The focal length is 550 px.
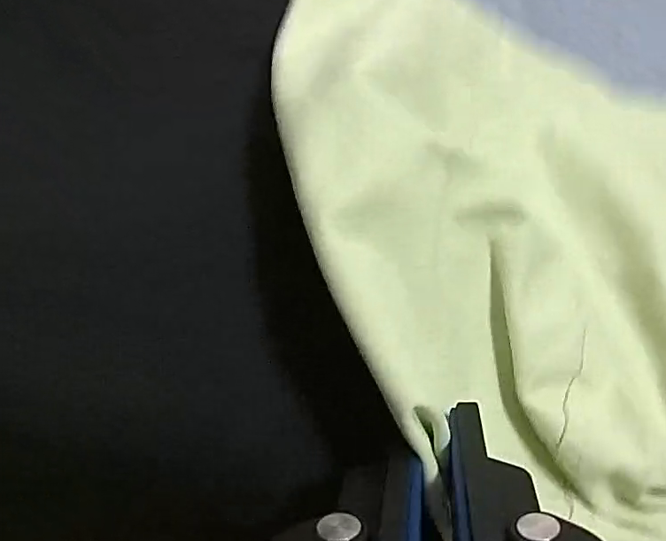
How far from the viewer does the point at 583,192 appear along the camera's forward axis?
185mm

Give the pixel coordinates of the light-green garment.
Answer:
[516, 216]

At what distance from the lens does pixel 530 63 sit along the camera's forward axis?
0.684ft

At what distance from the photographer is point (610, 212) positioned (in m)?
0.182

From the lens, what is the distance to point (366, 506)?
0.083 m

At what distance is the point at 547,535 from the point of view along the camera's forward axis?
0.228 feet
